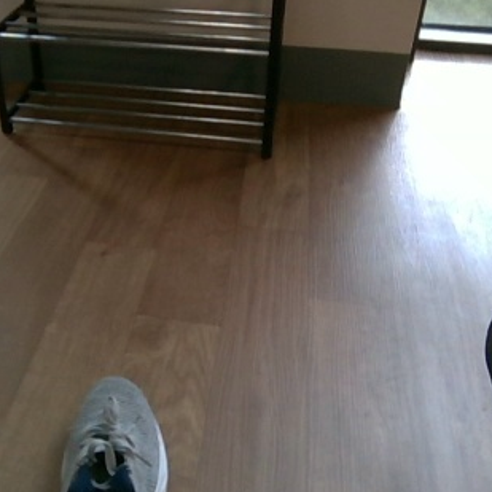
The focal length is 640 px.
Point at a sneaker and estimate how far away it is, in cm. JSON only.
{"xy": [113, 462], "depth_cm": 54.2}
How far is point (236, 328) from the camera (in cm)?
79.0
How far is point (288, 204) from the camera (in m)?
1.01
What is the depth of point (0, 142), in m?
1.19
